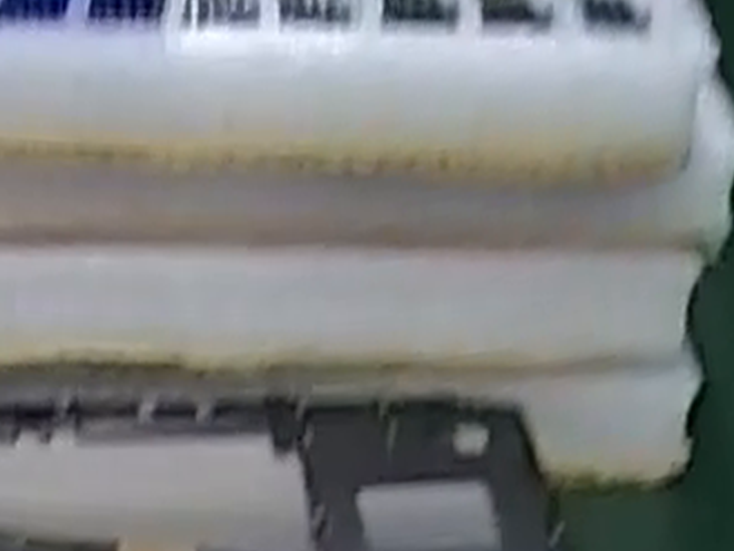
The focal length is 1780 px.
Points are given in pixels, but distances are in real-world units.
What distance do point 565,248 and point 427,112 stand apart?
5.1cm

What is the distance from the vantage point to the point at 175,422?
17.98 inches

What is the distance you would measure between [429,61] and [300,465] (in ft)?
0.343

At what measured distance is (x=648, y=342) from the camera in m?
0.471

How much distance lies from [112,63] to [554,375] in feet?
0.462

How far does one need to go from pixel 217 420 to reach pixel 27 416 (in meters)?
0.049

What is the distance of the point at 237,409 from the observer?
1.516 feet

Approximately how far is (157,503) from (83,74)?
118 mm

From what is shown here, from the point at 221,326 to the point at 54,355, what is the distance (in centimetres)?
4.5

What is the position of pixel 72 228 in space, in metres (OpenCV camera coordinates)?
(-0.074, -0.012, 0.449)

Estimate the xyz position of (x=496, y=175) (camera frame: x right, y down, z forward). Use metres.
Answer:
(0.031, -0.025, 0.451)

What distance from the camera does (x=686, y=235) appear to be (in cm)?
46.2

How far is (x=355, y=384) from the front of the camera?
0.467 m

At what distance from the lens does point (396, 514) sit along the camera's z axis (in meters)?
0.435

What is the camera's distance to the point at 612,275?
0.467 metres

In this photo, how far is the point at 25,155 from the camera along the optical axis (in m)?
0.438

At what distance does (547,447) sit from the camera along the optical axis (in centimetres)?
47.4

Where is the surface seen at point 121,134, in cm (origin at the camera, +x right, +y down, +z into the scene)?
(-6.0, -3.5, 43.8)
